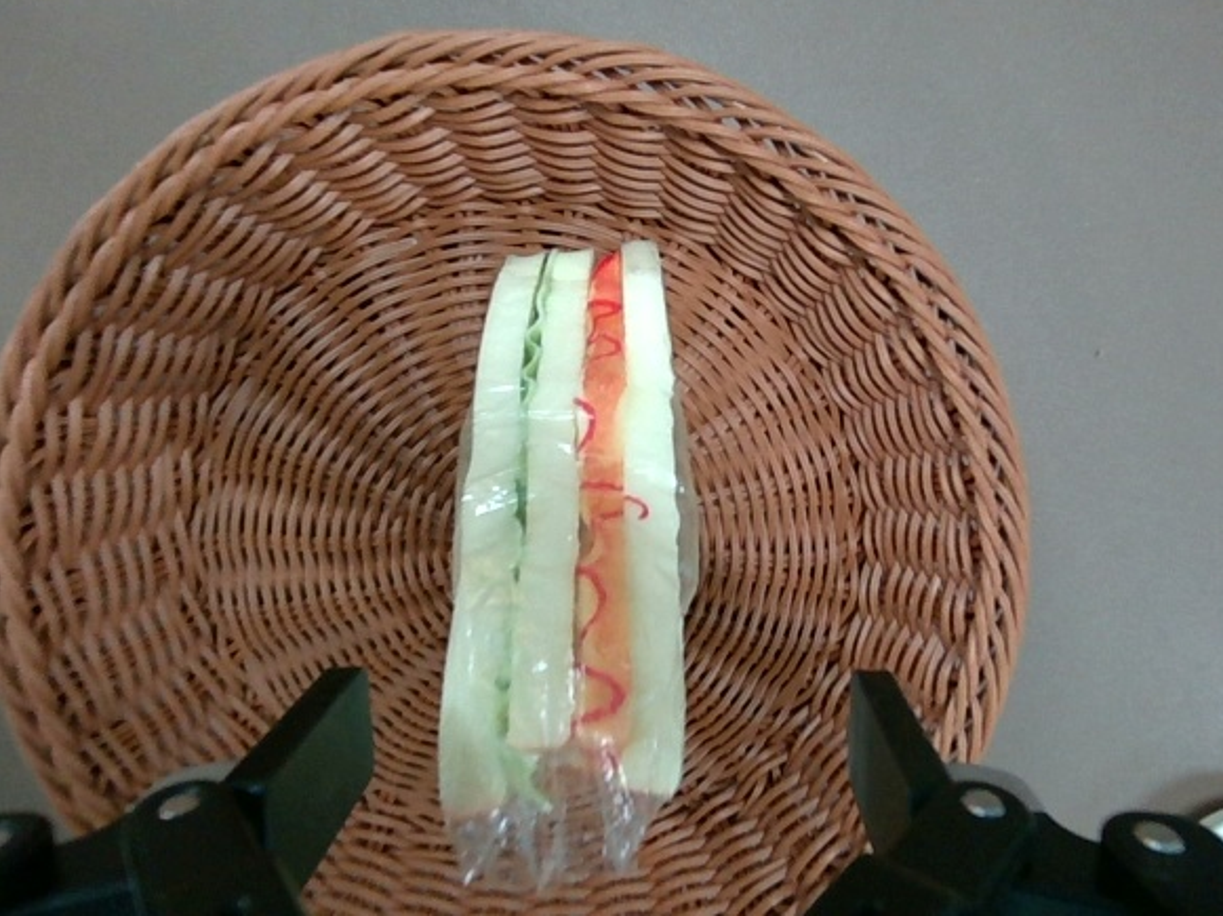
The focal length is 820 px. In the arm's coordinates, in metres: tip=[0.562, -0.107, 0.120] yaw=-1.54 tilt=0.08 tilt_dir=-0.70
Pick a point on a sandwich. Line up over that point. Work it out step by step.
Sandwich: pixel (571, 580)
Going straight down, the gripper lands at: (616, 678)
Offset right in the image ≈ -0.009 m
Offset up in the image ≈ 0.018 m
Image right, in the arm's axes = (cos(yaw), sin(yaw)) = (cos(-1.54), sin(-1.54)) = (0.031, -1.000)
Image up, in the arm's axes = (-sin(yaw), cos(yaw)) = (1.000, 0.031)
Move = offset right × image right + offset up × image up = -0.009 × (0.031, -1.000) + 0.018 × (1.000, 0.031) = (0.018, 0.010) m
Target = tip + move = (0.562, -0.107) + (0.018, 0.010) = (0.580, -0.097) m
Length of the move = √(0.018² + 0.010²) = 0.021 m
Lined up before moving (within 0.02 m)? 0.021 ≥ 0.02, so no
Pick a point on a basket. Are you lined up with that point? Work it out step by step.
Basket: pixel (188, 411)
Going straight down, the gripper lands at: (616, 678)
Offset right in the image ≈ -0.135 m
Offset up in the image ≈ 0.047 m
Image right, in the arm's axes = (cos(yaw), sin(yaw)) = (cos(-1.54), sin(-1.54)) = (0.031, -1.000)
Image up, in the arm's axes = (-sin(yaw), cos(yaw)) = (1.000, 0.031)
Move = offset right × image right + offset up × image up = -0.135 × (0.031, -1.000) + 0.047 × (1.000, 0.031) = (0.043, 0.136) m
Target = tip + move = (0.562, -0.107) + (0.043, 0.136) = (0.605, 0.029) m
Length of the move = √(0.043² + 0.136²) = 0.143 m
Lined up (within 0.02 m)? 0.143 ≥ 0.02, so no
